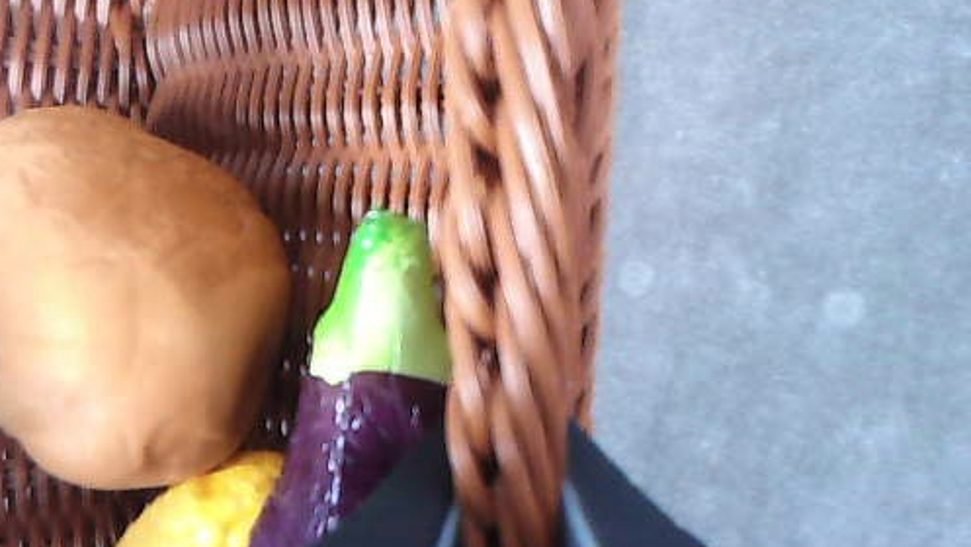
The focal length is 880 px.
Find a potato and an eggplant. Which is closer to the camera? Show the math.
Potato: at (102, 295), depth ≈ 16.4 cm
Eggplant: at (356, 420), depth ≈ 14.1 cm
Depths: 14.1 < 16.4
Closer: eggplant
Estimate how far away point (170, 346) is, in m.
0.17
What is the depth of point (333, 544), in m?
0.09
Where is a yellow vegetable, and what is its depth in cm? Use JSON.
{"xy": [200, 538], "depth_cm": 17.2}
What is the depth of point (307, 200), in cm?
20.5
